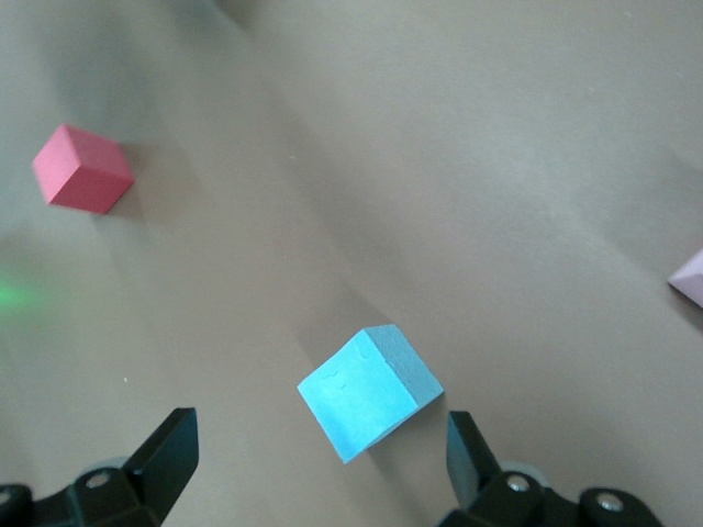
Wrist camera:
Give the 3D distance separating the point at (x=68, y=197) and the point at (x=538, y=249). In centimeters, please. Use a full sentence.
From the point at (x=68, y=197) to the point at (x=538, y=249) it is 43.9 centimeters.
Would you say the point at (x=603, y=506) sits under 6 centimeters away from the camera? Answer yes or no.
no
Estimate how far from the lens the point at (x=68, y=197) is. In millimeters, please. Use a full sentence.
Looking through the camera, the point at (x=68, y=197) is about 425 millimeters away.
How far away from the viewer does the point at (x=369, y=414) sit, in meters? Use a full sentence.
From the lens, the point at (x=369, y=414) is about 0.254 meters away.
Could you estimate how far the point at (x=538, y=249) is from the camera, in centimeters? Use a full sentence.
The z-distance from the camera to the point at (x=538, y=249) is 27.8 centimeters.
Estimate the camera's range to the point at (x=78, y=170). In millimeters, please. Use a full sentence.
The depth of the point at (x=78, y=170) is 406 millimeters.
